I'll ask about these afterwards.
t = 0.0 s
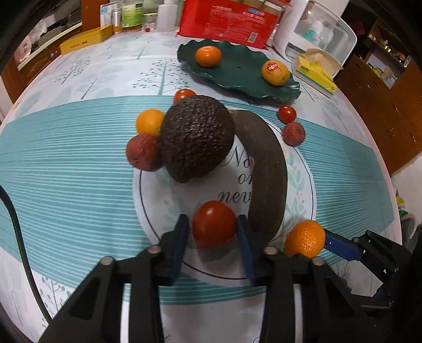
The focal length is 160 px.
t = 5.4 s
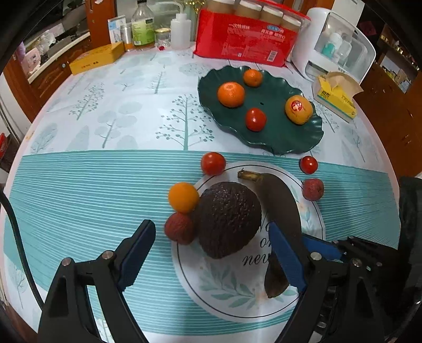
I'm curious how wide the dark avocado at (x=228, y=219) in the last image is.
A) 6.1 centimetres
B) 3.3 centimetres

A) 6.1 centimetres

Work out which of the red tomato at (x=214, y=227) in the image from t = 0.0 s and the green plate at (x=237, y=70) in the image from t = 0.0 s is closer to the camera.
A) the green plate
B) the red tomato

B) the red tomato

